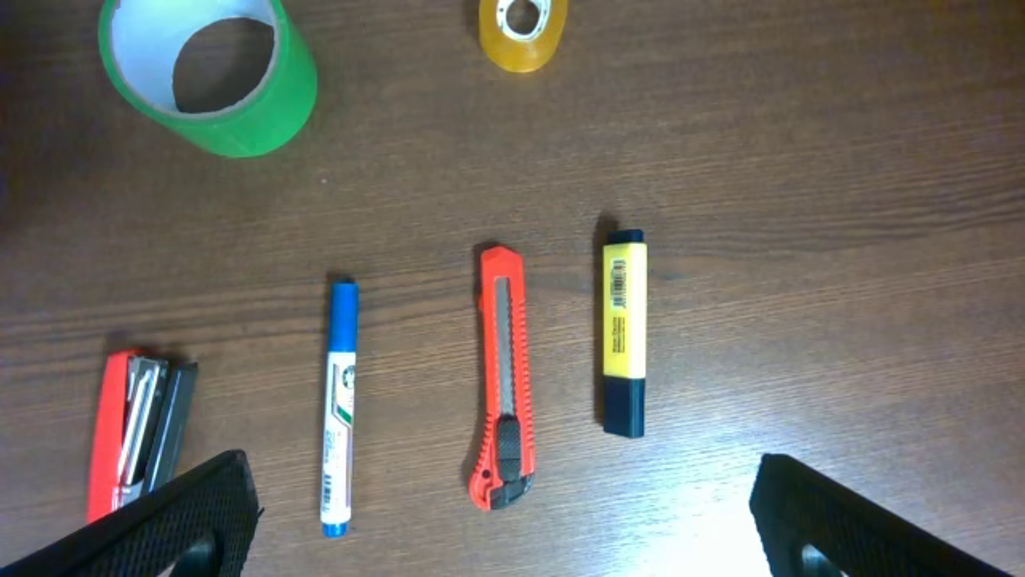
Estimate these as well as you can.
<question>Need the yellow highlighter at pixel (625,255)'s length. Round it.</question>
<answer>It's about 5 in long.</answer>
<question>Is the yellow highlighter at pixel (625,255) small enough across to fit a 2 in opening?</question>
<answer>yes</answer>
<question>Give me the direct distance from the green-edged tape roll at pixel (148,26) to the orange plastic utility knife at pixel (503,473). Round it.</question>
<answer>Best guess: 12 in.</answer>
<question>How far back from the lens is the orange plastic utility knife at pixel (503,473)? Round it.</question>
<answer>Around 11 in.</answer>
